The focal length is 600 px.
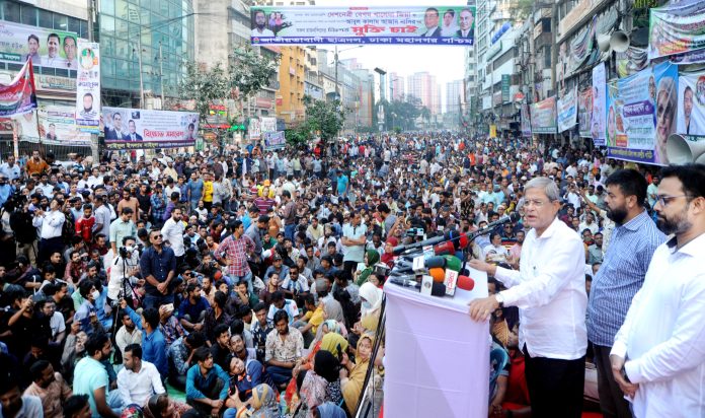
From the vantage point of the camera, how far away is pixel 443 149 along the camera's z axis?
35156 millimetres

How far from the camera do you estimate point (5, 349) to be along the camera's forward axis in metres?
5.75

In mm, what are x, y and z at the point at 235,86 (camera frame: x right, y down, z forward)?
(-6112, -6376, 31375)

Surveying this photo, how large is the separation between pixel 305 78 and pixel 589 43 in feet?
182

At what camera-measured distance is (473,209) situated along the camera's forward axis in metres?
12.6

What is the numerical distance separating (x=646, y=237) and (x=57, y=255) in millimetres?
8144

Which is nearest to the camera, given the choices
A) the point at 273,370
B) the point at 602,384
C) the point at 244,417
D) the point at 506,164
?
the point at 602,384

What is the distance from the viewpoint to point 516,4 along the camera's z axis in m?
44.7

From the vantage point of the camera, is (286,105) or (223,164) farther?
(286,105)

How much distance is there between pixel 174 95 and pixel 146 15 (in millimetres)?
5397

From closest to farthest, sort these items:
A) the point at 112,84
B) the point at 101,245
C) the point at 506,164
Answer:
the point at 101,245 → the point at 506,164 → the point at 112,84

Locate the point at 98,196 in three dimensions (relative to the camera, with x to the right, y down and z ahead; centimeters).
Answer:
(-458, -23, 1084)

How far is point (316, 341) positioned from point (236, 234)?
10.7 ft

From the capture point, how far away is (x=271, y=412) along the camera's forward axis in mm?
5016

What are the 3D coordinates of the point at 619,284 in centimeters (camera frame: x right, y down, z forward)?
(136, 39, 307)

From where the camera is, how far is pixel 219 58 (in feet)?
163

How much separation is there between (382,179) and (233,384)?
15.1 meters

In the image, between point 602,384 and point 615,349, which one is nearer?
point 615,349

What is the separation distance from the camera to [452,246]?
3.13 m

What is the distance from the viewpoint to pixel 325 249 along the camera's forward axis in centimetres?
1030

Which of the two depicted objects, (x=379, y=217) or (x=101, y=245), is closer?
(x=101, y=245)

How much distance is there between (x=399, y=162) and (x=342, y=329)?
2335 centimetres

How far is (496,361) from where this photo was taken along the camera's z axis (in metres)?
4.10
